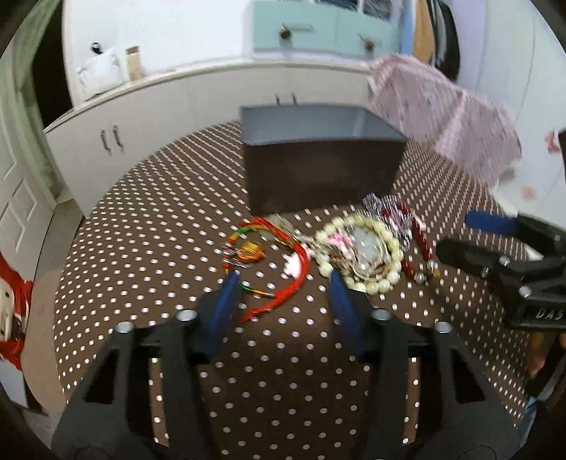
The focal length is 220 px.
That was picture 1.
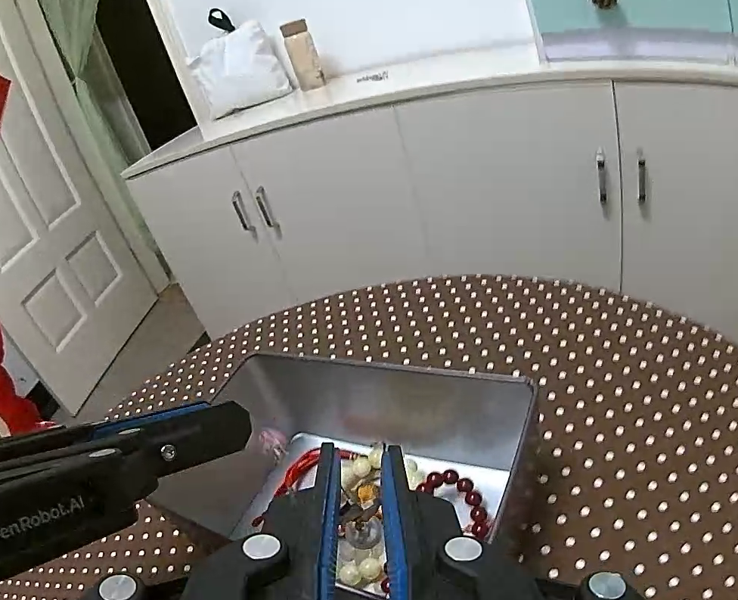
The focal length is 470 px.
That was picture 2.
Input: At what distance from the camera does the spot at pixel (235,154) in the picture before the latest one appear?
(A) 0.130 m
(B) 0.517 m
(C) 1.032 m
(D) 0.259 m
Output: D
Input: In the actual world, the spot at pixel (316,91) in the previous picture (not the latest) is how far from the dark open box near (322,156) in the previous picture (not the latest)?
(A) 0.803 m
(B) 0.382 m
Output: A
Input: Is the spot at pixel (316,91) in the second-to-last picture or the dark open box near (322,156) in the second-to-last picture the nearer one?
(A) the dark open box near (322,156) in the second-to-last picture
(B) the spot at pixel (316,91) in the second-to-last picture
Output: A
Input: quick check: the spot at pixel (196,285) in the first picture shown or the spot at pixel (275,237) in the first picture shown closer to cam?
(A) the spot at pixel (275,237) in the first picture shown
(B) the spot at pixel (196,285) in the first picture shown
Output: B
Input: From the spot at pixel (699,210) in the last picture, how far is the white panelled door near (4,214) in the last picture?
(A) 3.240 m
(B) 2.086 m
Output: B
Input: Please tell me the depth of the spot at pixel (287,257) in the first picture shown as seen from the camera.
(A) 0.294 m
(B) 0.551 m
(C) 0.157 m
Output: C
